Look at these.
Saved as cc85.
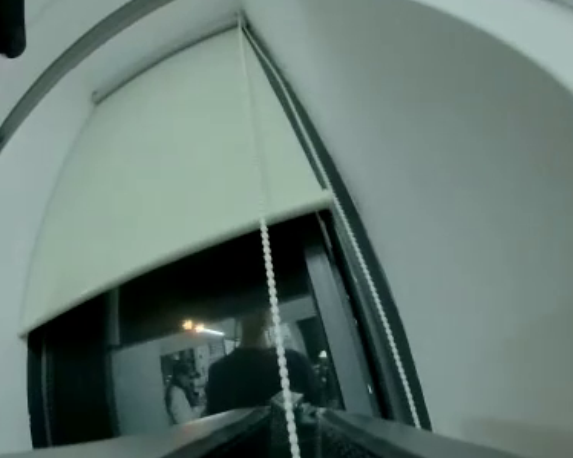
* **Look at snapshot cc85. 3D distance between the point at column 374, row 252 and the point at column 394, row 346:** 111 mm.
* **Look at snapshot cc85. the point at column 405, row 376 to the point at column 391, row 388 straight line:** 19 mm.
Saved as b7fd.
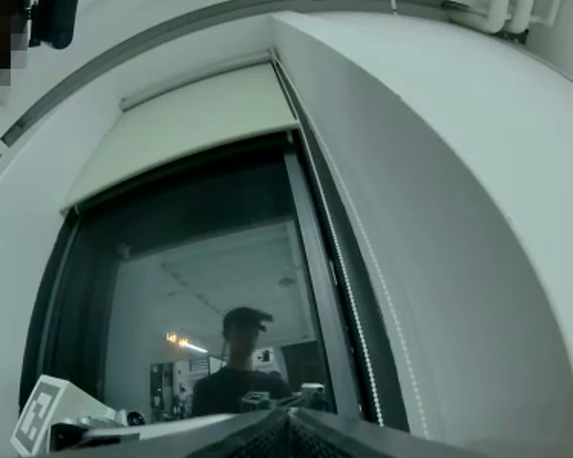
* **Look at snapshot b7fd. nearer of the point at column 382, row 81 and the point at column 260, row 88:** The point at column 382, row 81.
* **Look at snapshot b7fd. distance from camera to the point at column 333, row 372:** 270 mm.
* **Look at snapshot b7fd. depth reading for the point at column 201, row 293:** 421 mm.
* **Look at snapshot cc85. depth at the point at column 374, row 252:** 265 mm.
